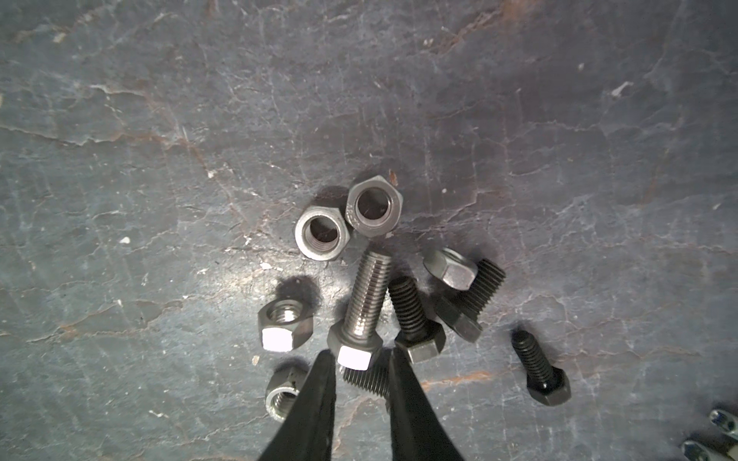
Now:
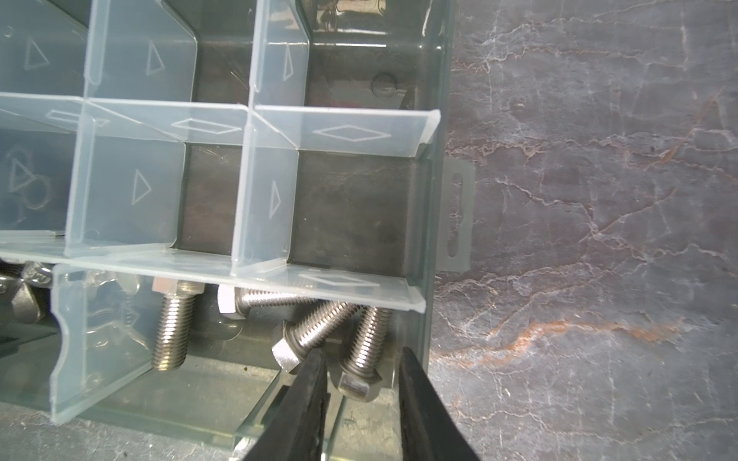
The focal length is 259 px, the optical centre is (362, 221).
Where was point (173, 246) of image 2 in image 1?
out of view
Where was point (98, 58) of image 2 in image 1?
out of view
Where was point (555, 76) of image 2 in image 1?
out of view
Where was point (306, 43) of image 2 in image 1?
out of view
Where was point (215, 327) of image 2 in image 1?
out of view
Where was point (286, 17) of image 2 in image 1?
out of view
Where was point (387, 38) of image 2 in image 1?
out of view
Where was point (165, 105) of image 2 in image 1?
out of view
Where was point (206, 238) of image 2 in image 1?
out of view
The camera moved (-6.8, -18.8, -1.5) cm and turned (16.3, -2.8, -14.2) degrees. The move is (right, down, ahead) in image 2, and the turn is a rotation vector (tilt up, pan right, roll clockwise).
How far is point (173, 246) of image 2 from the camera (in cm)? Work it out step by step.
In image 1: out of view, so can't triangulate
Estimated depth ≈ 15.8 cm
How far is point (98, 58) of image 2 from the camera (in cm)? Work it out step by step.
In image 1: out of view, so can't triangulate
Estimated depth ≈ 11.0 cm
